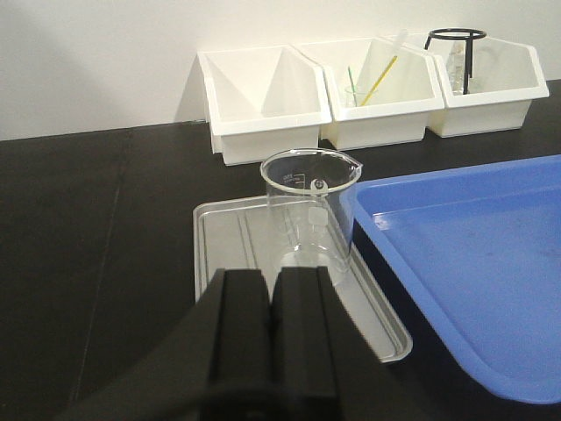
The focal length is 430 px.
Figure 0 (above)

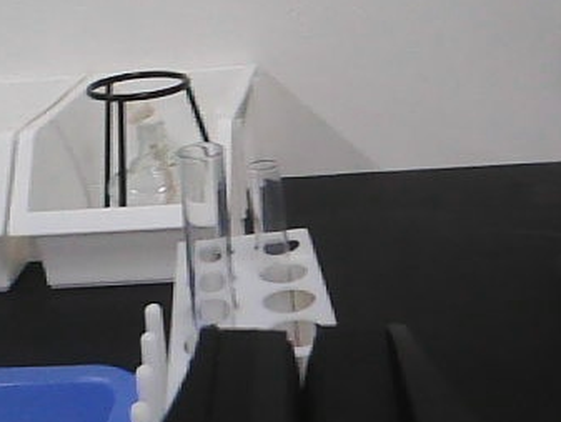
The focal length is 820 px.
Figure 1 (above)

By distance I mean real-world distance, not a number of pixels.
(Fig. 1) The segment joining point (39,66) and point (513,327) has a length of 0.492 m.
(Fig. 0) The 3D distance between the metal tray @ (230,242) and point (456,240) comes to 0.213 m.
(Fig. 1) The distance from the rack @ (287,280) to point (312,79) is 0.405 m.
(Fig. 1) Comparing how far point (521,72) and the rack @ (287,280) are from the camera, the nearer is the rack @ (287,280).
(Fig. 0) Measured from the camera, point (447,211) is 0.446 m away.
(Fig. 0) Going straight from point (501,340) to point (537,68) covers 0.463 m.
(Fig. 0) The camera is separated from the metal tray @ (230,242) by 0.417 m.
